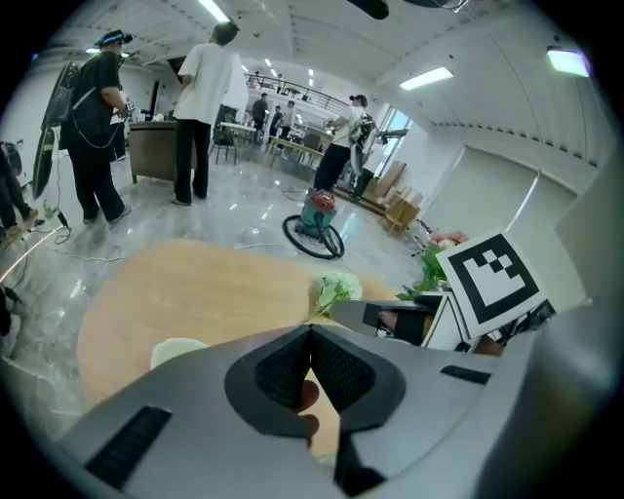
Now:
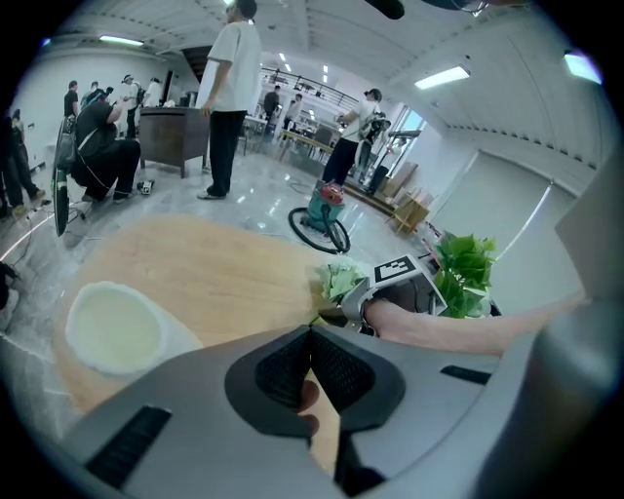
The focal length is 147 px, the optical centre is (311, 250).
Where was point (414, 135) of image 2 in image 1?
[402, 134]
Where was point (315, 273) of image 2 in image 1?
[312, 286]
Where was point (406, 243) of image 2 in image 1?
[399, 241]
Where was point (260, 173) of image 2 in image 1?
[252, 182]
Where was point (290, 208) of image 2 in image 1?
[283, 216]
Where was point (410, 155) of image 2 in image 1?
[399, 154]
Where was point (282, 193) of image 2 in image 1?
[274, 201]
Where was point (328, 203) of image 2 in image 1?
[320, 210]
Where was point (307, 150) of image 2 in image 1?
[297, 156]
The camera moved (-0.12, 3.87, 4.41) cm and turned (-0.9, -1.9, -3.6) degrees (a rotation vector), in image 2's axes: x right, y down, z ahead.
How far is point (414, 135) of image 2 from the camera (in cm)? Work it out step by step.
In image 1: (402, 134)
Lens distortion: too large to triangulate
Depth by eye ≈ 333.5 cm
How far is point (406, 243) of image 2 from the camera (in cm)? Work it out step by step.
In image 1: (399, 241)
Lens distortion: too large to triangulate
Depth by eye ≈ 243.9 cm
